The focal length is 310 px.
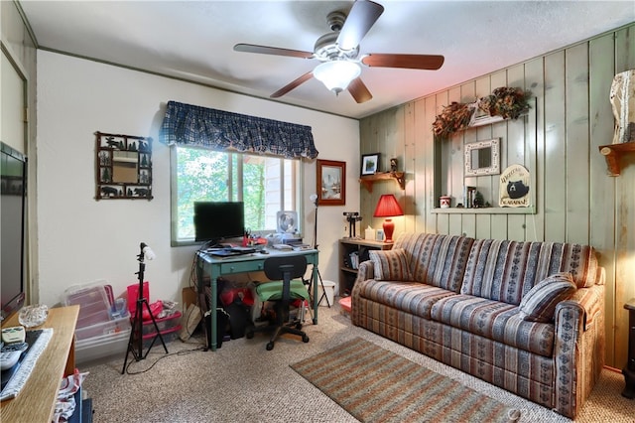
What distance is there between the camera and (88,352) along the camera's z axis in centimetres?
242

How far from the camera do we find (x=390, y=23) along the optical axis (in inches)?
85.4

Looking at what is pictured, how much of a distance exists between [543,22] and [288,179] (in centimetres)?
282

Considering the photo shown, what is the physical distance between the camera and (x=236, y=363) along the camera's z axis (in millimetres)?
2471

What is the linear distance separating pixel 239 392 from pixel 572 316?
83.7 inches

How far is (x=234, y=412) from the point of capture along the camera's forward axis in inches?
74.4

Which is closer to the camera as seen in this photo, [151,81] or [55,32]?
[55,32]

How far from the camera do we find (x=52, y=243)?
8.32ft

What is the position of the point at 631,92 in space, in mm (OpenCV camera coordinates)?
(2165, -817, 2145)

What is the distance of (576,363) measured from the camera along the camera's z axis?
1.80m

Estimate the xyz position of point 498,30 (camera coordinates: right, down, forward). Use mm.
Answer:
(1328, -1328, 2281)

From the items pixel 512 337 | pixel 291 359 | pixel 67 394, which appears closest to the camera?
pixel 67 394

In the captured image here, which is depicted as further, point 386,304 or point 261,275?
point 261,275

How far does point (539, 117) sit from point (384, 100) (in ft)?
5.36

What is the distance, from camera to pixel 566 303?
1891 mm

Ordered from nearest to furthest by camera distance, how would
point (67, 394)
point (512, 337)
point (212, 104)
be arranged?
1. point (67, 394)
2. point (512, 337)
3. point (212, 104)

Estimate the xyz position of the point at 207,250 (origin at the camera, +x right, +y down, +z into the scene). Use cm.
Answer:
(-106, 38, 301)

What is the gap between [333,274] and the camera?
4.30m

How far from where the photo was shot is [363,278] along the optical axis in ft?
10.6

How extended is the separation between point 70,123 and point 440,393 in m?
3.51

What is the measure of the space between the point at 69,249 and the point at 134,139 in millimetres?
1086

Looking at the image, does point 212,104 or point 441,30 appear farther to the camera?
point 212,104

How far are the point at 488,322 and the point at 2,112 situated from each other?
331cm
